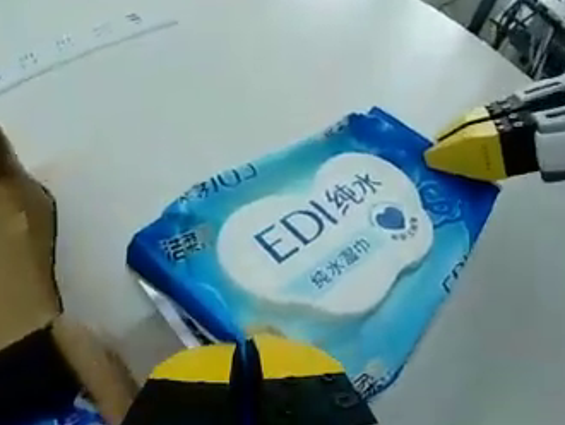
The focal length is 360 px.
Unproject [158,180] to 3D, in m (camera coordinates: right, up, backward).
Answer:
(-0.082, 0.020, -0.230)

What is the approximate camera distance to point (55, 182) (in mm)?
210

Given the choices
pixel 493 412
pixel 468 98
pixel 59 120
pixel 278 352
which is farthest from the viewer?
pixel 468 98

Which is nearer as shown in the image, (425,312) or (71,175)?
(425,312)

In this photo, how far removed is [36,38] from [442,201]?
40.5cm

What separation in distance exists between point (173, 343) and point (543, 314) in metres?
0.281

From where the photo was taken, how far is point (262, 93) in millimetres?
298

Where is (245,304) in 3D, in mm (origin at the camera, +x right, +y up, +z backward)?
(-13, -34, -130)

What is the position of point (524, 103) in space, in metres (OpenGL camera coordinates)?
(0.142, 0.058, -0.168)

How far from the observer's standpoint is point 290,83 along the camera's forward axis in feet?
1.031

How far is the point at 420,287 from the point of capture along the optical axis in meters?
0.154

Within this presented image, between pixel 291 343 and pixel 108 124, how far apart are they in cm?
22.0

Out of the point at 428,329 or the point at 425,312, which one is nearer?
the point at 425,312

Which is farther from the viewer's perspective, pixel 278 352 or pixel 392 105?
pixel 392 105

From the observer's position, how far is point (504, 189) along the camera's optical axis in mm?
303

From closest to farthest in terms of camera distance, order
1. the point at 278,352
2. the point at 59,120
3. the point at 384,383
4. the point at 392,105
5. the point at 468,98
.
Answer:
the point at 278,352 < the point at 384,383 < the point at 59,120 < the point at 392,105 < the point at 468,98

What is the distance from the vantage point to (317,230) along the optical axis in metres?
0.158

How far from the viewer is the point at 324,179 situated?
177mm

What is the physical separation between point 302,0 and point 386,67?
160 millimetres

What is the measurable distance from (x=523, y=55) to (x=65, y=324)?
2335mm

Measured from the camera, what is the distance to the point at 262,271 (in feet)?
0.460

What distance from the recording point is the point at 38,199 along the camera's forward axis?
9.3 centimetres

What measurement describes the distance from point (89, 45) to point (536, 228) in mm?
472
